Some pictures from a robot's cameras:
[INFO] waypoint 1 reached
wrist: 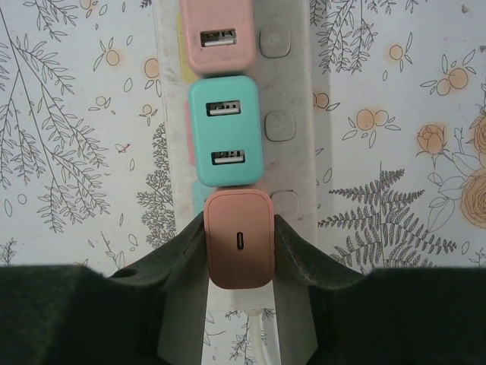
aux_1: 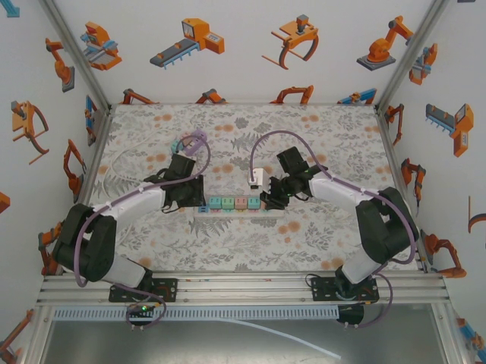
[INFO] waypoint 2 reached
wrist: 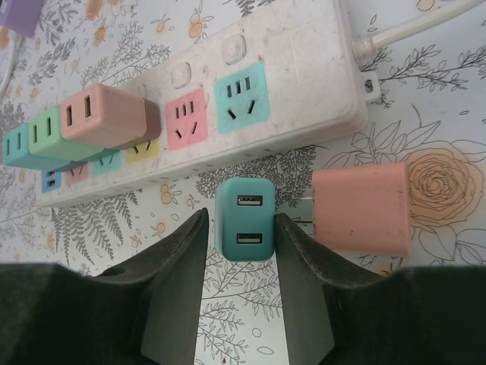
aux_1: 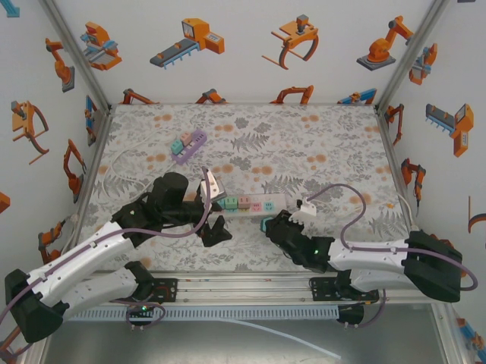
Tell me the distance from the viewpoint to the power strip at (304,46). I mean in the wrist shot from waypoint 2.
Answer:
15.1 cm
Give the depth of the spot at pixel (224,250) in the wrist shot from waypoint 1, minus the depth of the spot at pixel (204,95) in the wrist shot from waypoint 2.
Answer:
-6.2 cm
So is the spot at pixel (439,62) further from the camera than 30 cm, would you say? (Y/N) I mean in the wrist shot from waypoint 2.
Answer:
N
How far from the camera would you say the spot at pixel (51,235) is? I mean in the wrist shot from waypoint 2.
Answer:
32.5 cm
